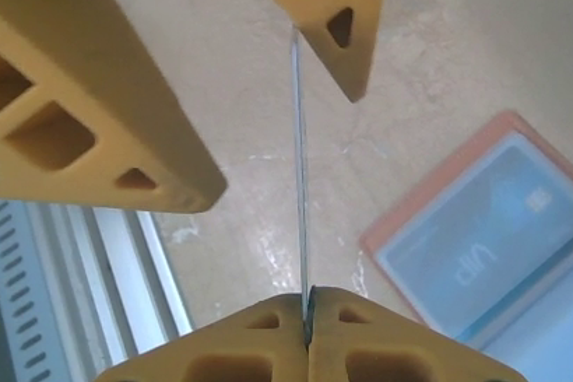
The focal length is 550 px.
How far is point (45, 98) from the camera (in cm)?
8.2
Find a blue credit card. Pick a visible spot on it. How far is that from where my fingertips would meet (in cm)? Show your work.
Where the fingertips would meet: pixel (312, 317), depth ≈ 9.4 cm
Blue credit card: pixel (496, 230), depth ≈ 26.4 cm
Forward = object depth − fingertip depth = 26.4 − 9.4 = 17.0 cm
Right of the fingertips ≈ 9.0 cm
Down from the fingertips ≈ 2.0 cm
Total distance = √(forward² + right² + down²) = √(17.0² + 9.0² + 2.0²) = 19.3 cm
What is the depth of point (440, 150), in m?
0.292
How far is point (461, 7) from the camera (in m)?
0.308
